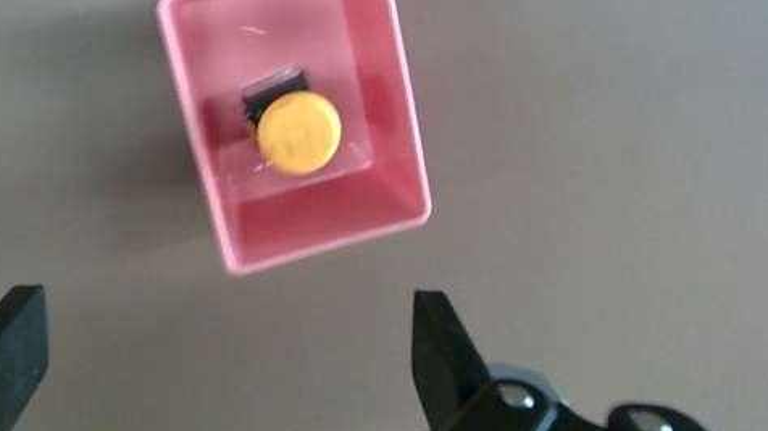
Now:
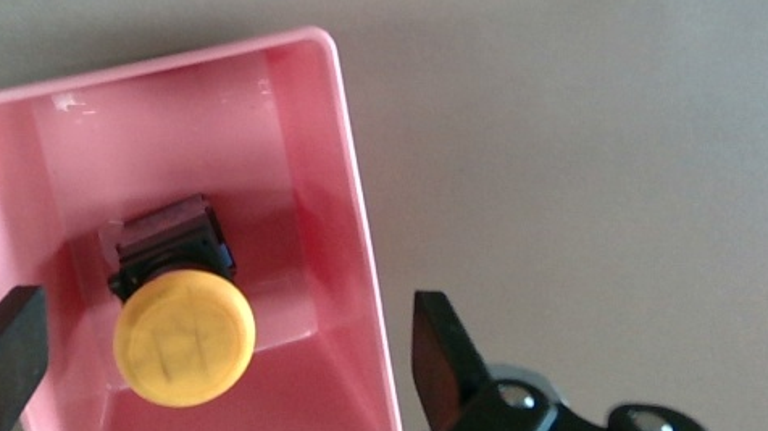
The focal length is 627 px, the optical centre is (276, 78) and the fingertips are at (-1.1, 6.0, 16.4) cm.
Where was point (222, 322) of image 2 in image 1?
[321, 121]
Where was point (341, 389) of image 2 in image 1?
[391, 191]
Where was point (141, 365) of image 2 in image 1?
[275, 146]
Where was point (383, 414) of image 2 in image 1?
[418, 193]
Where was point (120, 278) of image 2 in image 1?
[251, 110]
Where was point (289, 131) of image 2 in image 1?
[353, 24]
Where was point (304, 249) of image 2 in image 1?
[364, 106]
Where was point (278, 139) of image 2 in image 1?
[346, 30]
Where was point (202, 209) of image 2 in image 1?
[299, 72]
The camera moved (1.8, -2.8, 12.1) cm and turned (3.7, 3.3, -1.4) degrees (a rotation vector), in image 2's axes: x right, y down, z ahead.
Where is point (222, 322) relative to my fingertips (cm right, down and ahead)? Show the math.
Same point in image 1: (321, 121)
Lens distortion: small
Without the rotation = (321, 121) rotated by (-3.7, -3.3, 1.4) degrees = (283, 162)
Shift in y = 162 - 322 = -160 px
Pixels from centre = 162 - 78 = 84 px
Depth = (focal length * move down - pixels from centre * move ahead) / shift = (627 * (-2.8) - 84 * 12.1) / (-160) = (-1755.6 - 1016.4) / (-160) = -2772 / (-160) = 17.3 cm
Right of the camera = (x - centre x) * depth / focal length = (222 - 276) * 17.3 / 627 = -1.5 cm
Down from the camera = (y - centre y) * depth / focal length = (322 - 78) * 17.3 / 627 = 6.7 cm
From the fingertips = (right, down, depth) - fingertips = (-1.5, 6.7, 17.3) - (-1.1, 6.0, 16.4) = (-0.4, 0.7, 0.9) cm
Is that point where the fingertips would close? maybe
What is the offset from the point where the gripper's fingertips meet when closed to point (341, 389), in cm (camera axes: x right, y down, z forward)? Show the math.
Same point in image 1: (391, 191)
Lens distortion: small
Without the rotation = (391, 191) rotated by (-3.7, -3.3, 1.4) degrees = (352, 235)
Shift in y = 235 - 389 = -154 px
Pixels from centre = 235 - 78 = 157 px
Depth = (focal length * move down - pixels from centre * move ahead) / shift = (627 * (-2.8) - 157 * 12.1) / (-154) = (-1755.6 - 1899.7) / (-154) = -3655.3 / (-154) = 23.7 cm
Right of the camera = (x - centre x) * depth / focal length = (341 - 276) * 23.7 / 627 = 2.5 cm
Down from the camera = (y - centre y) * depth / focal length = (389 - 78) * 23.7 / 627 = 11.8 cm
From the fingertips = (right, down, depth) - fingertips = (2.5, 11.8, 23.7) - (-1.1, 6.0, 16.4) = (3.6, 5.8, 7.3) cm
Is that point where the fingertips would close? no
